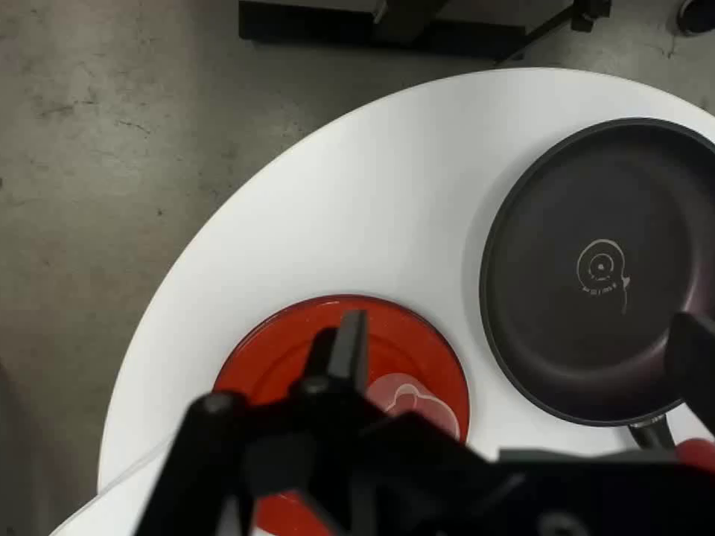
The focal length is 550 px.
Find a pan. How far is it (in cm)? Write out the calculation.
Position in the image: (625, 243)
Endpoints: (537, 404), (703, 137)
Span in pixels = √((703 - 537)² + (404 - 137)²) = 314 px
True span ≈ 31.0 cm
Depth = focal length × true span / span in pixels = 550 × 31.0 / 314 = 54.3 cm
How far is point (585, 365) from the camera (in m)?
0.61
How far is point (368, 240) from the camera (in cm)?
53.8
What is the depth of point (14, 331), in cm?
118.5
